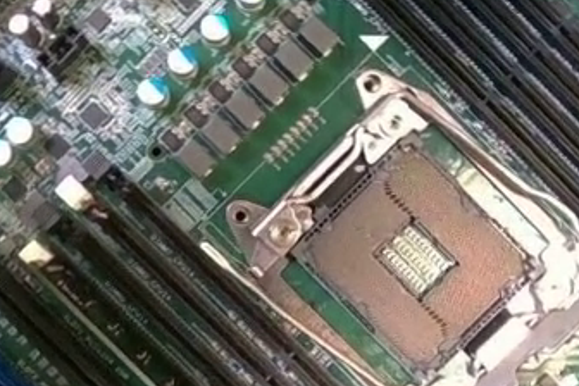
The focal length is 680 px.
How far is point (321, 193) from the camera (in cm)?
20.6
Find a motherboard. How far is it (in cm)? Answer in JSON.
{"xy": [292, 154], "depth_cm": 20.7}
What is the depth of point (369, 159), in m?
0.205
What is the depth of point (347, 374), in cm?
21.0
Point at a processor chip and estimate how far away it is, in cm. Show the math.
Position in the image: (405, 249)
Edge pixels: (349, 191), (483, 325)
Apparent size = √((483 − 349)² + (325 − 191)²) = 190 px
Real size ≈ 5.8 cm
Depth = focal length × real size / apparent size = 680 × 5.8 / 190 = 20.8 cm
